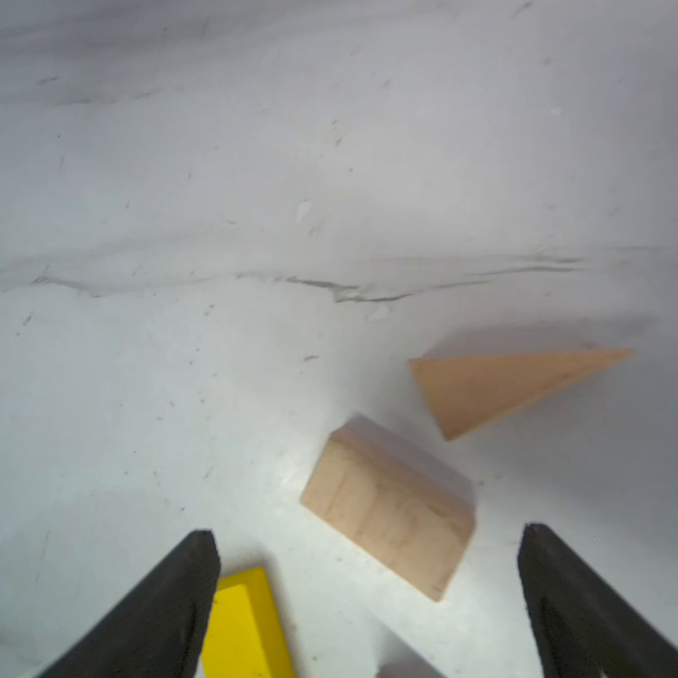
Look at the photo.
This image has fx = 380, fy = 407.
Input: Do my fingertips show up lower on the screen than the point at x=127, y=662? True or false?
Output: False
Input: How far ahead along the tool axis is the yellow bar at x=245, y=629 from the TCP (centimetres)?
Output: 2.3
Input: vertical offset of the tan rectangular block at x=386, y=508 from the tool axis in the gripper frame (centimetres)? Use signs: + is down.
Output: 2.7
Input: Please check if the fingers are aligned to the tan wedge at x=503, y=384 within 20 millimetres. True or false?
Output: False
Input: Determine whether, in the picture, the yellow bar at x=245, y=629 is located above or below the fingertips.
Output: Below
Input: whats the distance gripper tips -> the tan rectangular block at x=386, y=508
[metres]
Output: 0.045
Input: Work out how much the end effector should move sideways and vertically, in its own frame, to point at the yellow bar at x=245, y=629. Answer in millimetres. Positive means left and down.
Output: [48, 77]
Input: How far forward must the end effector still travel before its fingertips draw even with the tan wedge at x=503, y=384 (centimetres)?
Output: 3.6
